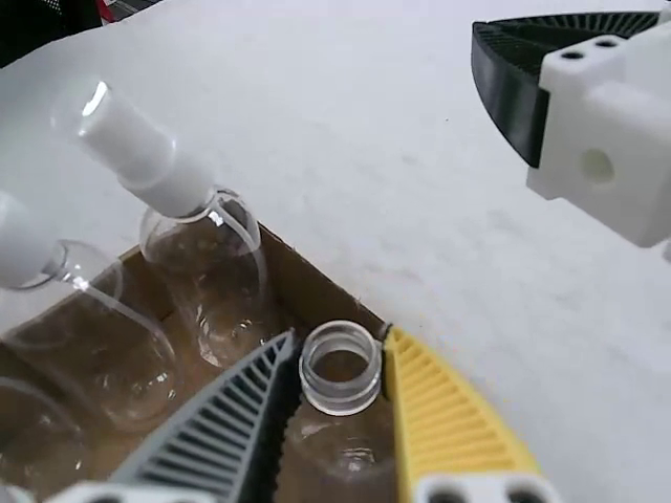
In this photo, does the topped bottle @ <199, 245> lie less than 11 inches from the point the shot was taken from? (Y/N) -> Y
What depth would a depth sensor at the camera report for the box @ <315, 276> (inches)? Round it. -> 8 inches
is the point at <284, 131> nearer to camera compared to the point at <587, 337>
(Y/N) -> N
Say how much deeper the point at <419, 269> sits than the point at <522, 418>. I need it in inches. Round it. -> 2 inches
